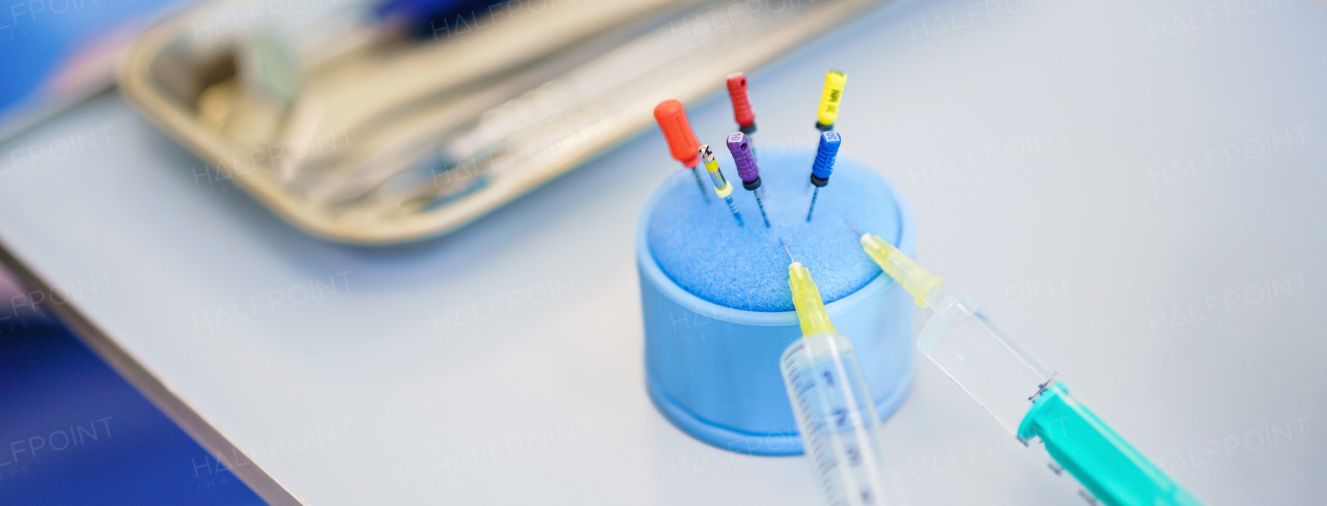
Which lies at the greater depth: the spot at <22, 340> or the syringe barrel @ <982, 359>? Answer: the spot at <22, 340>
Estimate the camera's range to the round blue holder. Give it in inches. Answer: 8.6 in or so.
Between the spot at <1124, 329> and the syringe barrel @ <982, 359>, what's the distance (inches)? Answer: Best guess: 2.1 in.
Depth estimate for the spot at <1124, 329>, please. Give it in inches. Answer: 10.2 in from the camera.
